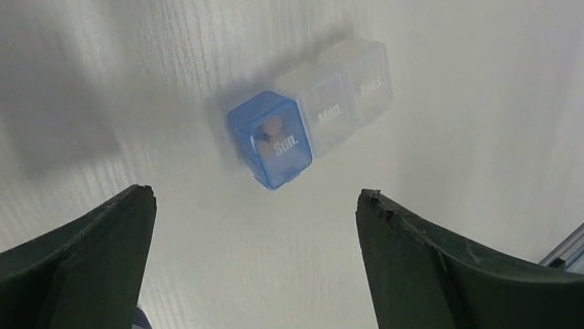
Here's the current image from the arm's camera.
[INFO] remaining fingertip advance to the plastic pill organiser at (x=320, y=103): 5.5 cm.
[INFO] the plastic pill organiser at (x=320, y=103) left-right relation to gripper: Right.
